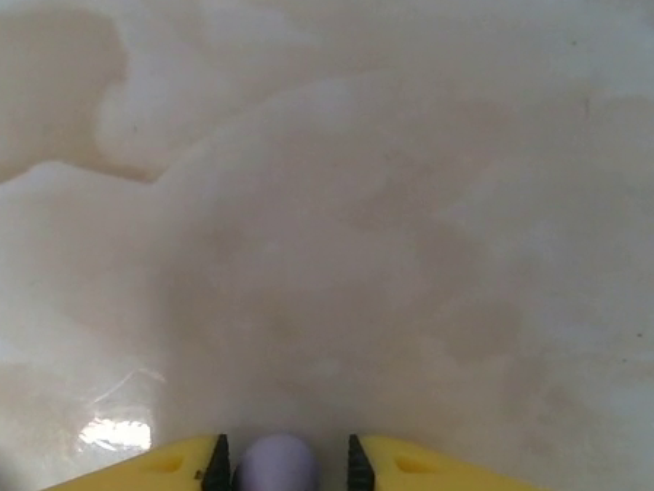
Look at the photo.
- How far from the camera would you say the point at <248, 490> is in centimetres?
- about 8.3 centimetres
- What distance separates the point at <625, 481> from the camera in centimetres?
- about 9.2 centimetres
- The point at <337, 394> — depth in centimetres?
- about 9.1 centimetres
